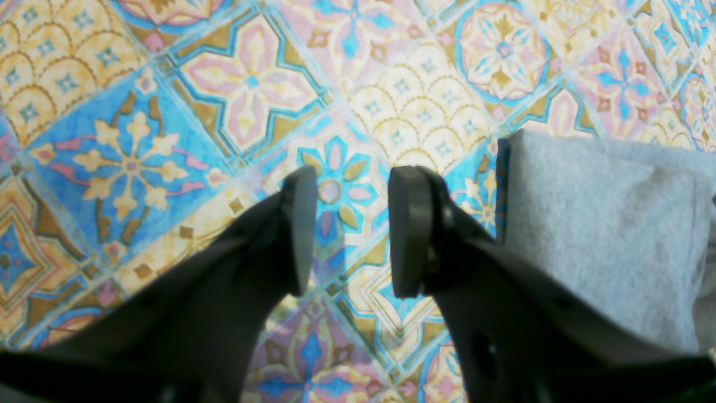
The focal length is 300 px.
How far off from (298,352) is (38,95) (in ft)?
0.742

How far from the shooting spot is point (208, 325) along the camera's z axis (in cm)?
6.5

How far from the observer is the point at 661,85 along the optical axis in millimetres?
283

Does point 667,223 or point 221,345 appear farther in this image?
point 667,223

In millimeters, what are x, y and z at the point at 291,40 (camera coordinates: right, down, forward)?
(-51, -115, 213)

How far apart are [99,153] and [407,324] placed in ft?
0.757

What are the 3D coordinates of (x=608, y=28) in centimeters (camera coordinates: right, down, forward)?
(22.4, -16.1, 27.3)

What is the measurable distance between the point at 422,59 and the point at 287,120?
0.114 metres

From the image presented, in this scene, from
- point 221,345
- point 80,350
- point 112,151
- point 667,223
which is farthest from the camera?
point 667,223

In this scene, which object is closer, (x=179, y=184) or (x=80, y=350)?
(x=80, y=350)

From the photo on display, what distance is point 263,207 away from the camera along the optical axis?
0.096 m

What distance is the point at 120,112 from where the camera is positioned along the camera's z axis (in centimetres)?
18.7

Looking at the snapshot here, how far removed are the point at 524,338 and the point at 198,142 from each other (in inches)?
8.11

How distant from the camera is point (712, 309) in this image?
261 millimetres

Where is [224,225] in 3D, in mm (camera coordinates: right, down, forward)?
(-91, 13, 197)

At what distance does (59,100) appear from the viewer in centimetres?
18.1

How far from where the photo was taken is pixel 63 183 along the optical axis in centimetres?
17.9

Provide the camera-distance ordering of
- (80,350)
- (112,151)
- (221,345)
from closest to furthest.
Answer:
(80,350)
(221,345)
(112,151)

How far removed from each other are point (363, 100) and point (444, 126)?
0.216 ft

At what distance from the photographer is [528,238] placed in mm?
227

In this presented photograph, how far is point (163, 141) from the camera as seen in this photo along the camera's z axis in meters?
0.192

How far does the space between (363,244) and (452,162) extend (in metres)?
0.094
